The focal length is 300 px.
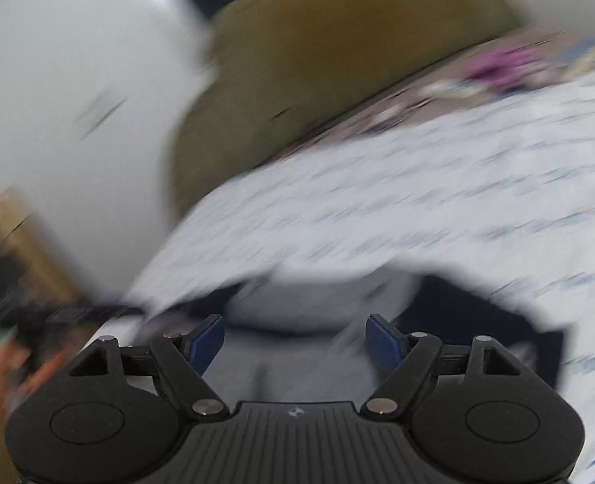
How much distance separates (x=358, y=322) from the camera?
221 mm

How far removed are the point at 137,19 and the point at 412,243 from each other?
1.10 m

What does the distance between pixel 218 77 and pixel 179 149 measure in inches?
10.40

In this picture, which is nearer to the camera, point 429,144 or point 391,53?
point 429,144

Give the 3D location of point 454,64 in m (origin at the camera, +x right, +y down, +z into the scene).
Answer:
(0.599, -0.683, 0.870)

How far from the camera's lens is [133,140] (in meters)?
0.85

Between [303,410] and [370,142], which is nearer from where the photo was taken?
[303,410]

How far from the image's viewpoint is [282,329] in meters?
0.26

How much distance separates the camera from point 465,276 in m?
0.20

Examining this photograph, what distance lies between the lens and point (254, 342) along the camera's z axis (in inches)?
10.47

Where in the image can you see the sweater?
(319,301)

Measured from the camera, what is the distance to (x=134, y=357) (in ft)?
0.26

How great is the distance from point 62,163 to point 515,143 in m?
1.23

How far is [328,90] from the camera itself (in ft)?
3.00

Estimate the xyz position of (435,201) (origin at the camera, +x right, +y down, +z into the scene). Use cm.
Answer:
(14.4, -4.3, 28.5)

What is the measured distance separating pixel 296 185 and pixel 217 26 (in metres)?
0.68

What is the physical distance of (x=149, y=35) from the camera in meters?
0.73
